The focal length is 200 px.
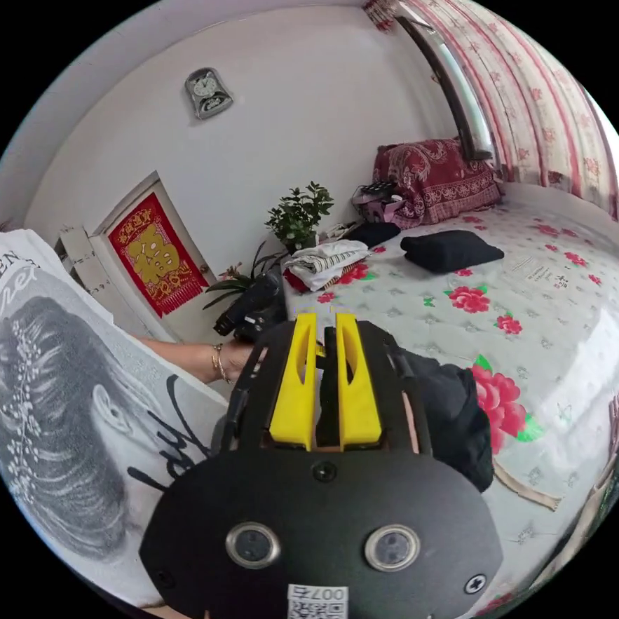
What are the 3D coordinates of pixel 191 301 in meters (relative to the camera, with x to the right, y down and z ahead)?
(-1.226, -0.097, 1.841)

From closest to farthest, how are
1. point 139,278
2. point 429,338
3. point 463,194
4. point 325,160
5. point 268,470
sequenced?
point 268,470 < point 429,338 < point 463,194 < point 325,160 < point 139,278

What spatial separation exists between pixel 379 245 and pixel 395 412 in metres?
1.178

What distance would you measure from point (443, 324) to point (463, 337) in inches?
2.95

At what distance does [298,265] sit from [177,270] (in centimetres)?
151.5

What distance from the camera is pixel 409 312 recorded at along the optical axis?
1.936 ft

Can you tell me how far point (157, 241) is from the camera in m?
1.513

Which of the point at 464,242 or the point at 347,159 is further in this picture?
the point at 347,159

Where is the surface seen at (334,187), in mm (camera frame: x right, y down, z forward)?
(197, -981, 1418)

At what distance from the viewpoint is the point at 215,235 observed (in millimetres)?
1432

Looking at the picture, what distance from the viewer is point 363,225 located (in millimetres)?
1256

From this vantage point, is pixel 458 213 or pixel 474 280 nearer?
pixel 474 280

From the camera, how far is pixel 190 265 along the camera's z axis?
1.709 m

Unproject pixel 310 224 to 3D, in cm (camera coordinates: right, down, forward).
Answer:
(0.7, -51.1, 113.4)

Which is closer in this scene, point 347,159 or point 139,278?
point 347,159

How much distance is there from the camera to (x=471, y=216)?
3.380 feet

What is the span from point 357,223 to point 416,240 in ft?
2.689

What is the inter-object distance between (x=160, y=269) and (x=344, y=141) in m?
2.048

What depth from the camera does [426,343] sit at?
472 mm

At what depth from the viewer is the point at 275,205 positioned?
141.5 centimetres

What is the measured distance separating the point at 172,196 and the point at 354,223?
1483 mm

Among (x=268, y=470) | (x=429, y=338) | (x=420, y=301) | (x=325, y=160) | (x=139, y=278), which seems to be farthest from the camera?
(x=139, y=278)

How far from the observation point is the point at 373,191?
1.273 m
